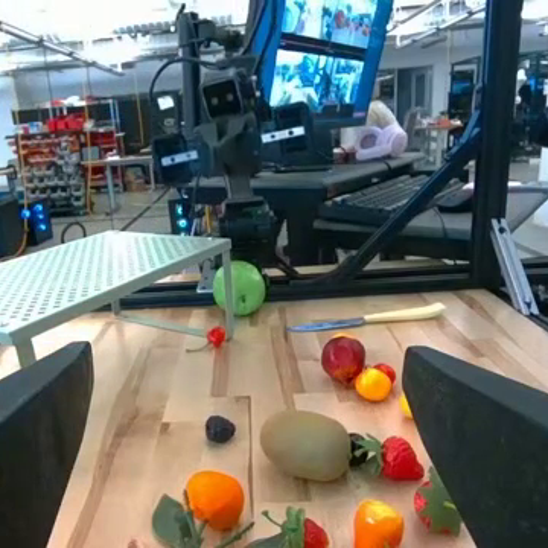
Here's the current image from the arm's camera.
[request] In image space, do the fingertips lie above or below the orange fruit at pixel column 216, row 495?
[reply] Above.
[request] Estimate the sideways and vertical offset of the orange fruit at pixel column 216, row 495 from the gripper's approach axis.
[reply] Left 0.3 centimetres; down 20.5 centimetres.
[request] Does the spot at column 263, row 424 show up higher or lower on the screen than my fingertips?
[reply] Lower.
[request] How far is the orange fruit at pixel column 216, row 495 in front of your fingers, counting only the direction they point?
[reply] Approximately 17.5 centimetres.
